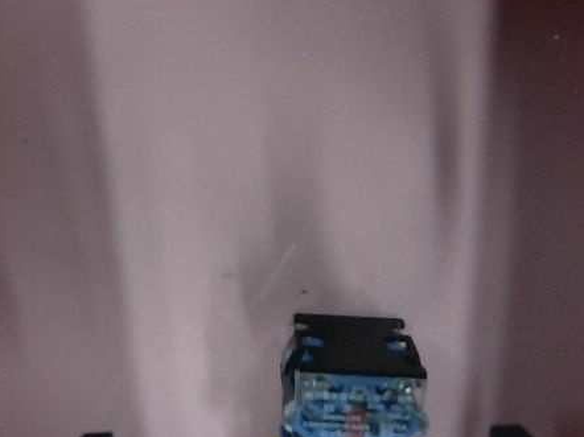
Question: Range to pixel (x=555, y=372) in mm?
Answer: 187

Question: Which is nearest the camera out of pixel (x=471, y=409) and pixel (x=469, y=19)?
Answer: pixel (x=469, y=19)

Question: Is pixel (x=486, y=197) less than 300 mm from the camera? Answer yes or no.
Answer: yes

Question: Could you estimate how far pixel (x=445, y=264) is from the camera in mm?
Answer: 174

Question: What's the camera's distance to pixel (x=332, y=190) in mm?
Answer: 165

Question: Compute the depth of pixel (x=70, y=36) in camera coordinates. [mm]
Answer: 150

